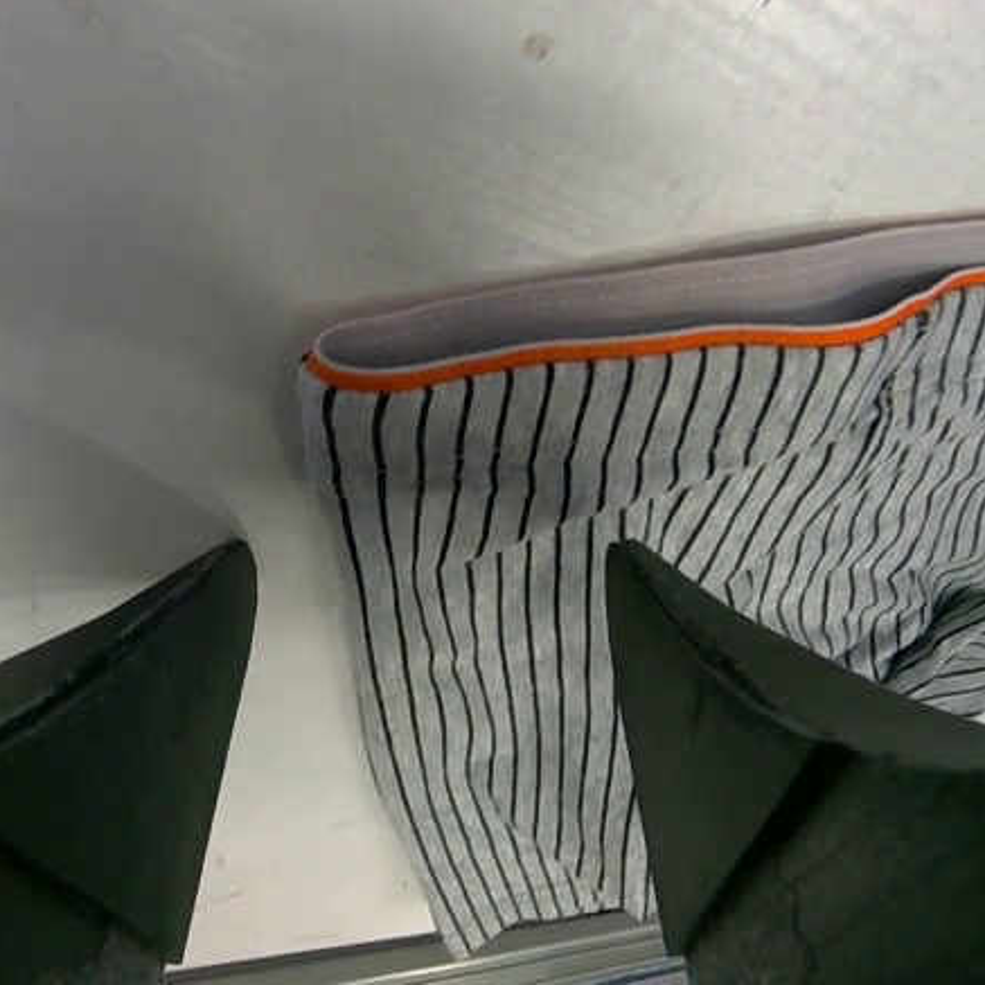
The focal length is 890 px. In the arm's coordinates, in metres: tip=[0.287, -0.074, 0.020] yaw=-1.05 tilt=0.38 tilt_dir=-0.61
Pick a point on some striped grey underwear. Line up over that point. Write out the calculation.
Striped grey underwear: at (902, 438)
Going straight down, the gripper lands at: (419, 531)
Gap right in the image ~ 0.102 m
Gap up in the image ~ -0.005 m, ignoring height (the point only appears above the landing spot because of the viewpoint)
Image right, in the arm's axes = (cos(yaw), sin(yaw)) = (cos(-1.05), sin(-1.05)) = (0.498, -0.867)
Image up, in the arm's axes = (-sin(yaw), cos(yaw)) = (0.867, 0.498)
Move = gap right * image right + gap up * image up = 0.102 * (0.498, -0.867) + (-0.005) * (0.867, 0.498) = (0.046, -0.091) m
Target = tip + move = (0.287, -0.074) + (0.046, -0.091) = (0.333, -0.165) m
Distance to move = sqrt(0.046**2 + (-0.091)**2) = 0.102 m
Lined up already (within 0.02 m)? 0.102 >= 0.02, so no
